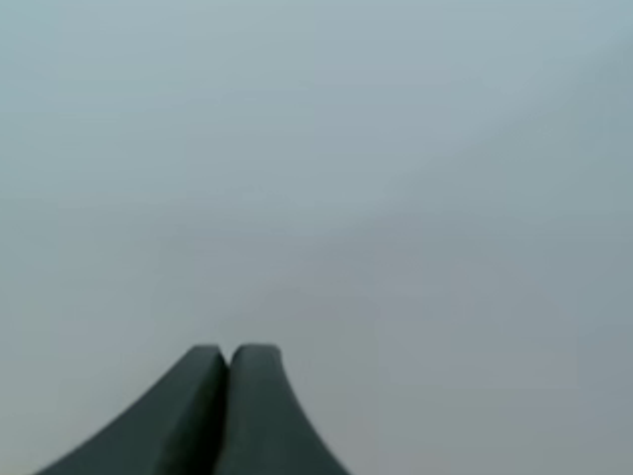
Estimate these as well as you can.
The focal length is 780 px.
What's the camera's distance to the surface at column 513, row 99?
473 mm or so.
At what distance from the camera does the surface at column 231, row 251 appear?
Around 540 mm.
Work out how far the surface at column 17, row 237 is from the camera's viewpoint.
571 mm.
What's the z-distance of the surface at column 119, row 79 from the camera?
The camera is 515 mm from the surface at column 119, row 79.
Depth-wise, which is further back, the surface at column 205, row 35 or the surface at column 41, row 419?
The surface at column 41, row 419, by depth.
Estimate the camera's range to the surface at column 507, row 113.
The depth is 476 mm.
